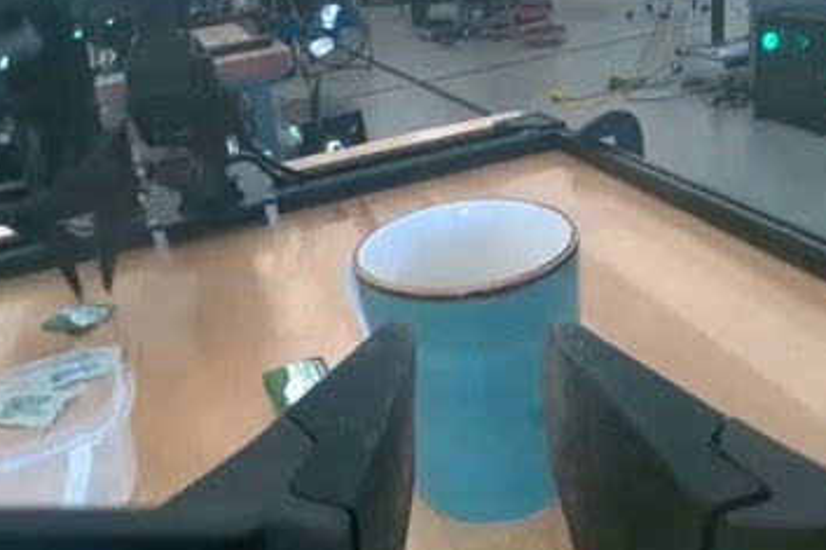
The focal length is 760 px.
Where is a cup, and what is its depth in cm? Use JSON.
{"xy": [466, 265], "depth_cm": 29.9}
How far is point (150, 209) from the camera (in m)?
0.723
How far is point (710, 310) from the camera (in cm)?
46.4
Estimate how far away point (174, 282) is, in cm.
63.2
